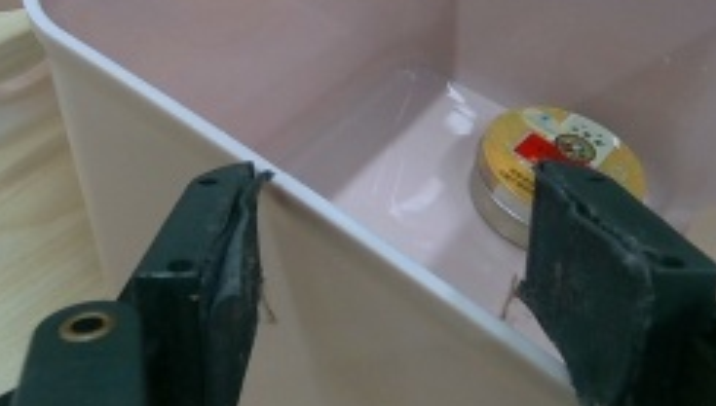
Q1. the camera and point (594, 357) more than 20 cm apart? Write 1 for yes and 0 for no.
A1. 0

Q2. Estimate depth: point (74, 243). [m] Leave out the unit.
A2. 0.240

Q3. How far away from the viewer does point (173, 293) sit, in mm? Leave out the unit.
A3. 71

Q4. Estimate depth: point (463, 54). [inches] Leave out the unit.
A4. 12.8

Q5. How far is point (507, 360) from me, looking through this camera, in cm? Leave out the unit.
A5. 8.9

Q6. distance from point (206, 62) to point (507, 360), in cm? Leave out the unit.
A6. 16.1

